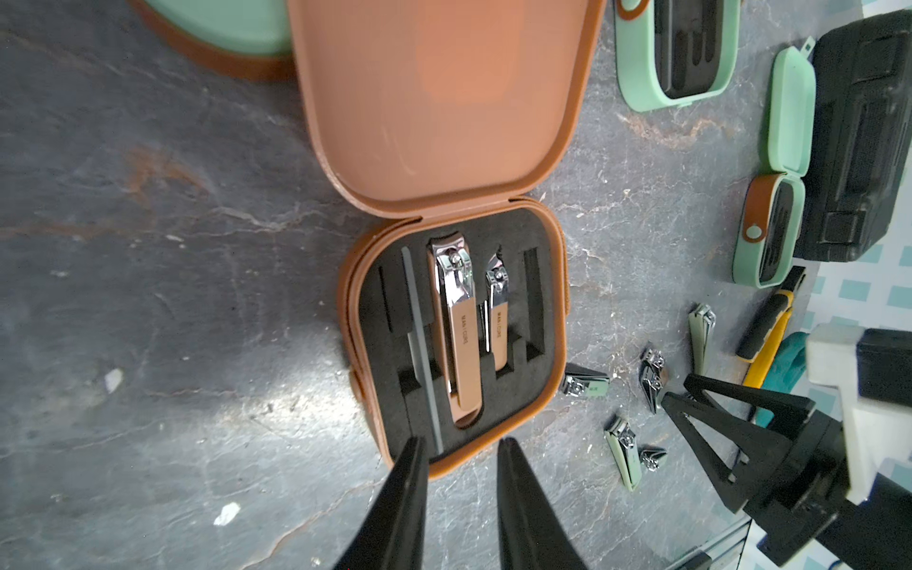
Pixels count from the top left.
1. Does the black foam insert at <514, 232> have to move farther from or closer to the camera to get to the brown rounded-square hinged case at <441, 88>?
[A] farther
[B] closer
[B] closer
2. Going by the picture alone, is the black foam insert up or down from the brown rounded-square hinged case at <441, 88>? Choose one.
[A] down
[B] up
[A] down
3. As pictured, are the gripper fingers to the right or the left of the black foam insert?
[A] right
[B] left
[B] left
